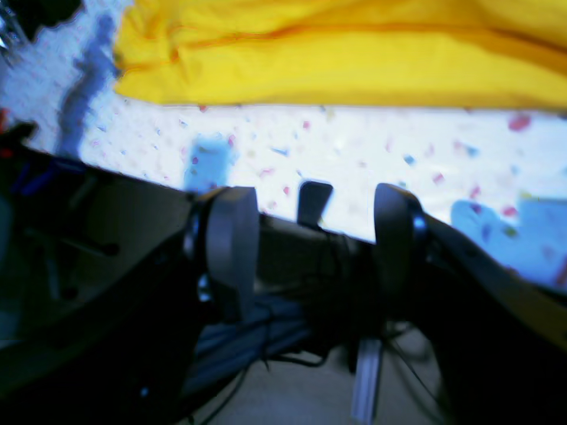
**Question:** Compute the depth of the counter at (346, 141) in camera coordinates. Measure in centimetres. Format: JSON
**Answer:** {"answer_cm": 28.5}

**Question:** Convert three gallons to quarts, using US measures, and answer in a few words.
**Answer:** 12 quarts

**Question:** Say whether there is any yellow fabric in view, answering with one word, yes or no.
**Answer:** Yes

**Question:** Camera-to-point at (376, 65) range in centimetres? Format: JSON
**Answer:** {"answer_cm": 26.4}

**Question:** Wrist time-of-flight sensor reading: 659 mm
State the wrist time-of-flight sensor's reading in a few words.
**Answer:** 659 mm

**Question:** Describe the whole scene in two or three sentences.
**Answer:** A bright yellow cloth lies across a white surface speckled with colourful spots and blue patches. Two dark, blurry gripper fingers reach in from the bottom of the view. Below the edge of the surface is a grey floor with dark objects and cables on it.

